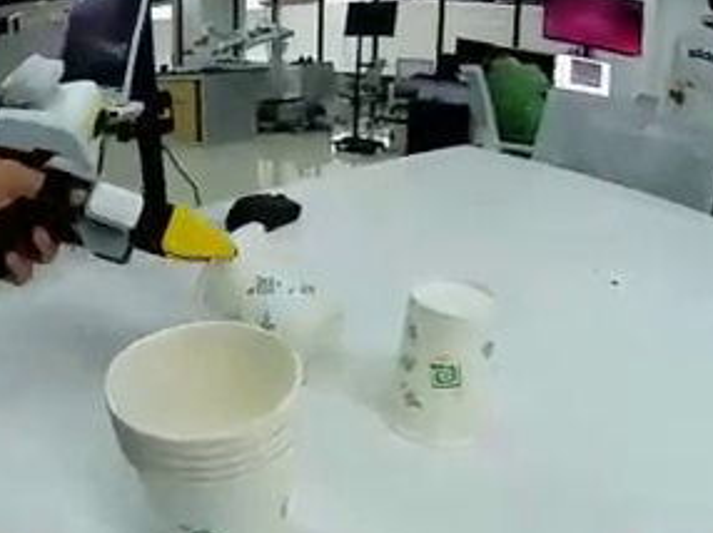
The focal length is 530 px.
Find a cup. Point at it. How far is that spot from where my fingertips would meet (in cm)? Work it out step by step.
Where the fingertips would meet: pixel (354, 526), depth: about 12.8 cm
Cup: pixel (200, 394), depth: about 21.1 cm
Ahead = object depth - fingertip depth = 21.1 - 12.8 = 8.3 cm
Right of the fingertips: about -5.6 cm
Down from the fingertips: about -2.2 cm
Straight-line distance = sqrt(ahead^2 + right^2 + down^2) = sqrt(8.3^2 + (-5.6)^2 + (-2.2)^2) = 10.3 cm
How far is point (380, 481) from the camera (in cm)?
28.0
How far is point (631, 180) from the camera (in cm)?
94.0
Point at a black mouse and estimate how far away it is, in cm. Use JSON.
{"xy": [267, 205], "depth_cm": 63.7}
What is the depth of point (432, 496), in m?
0.270
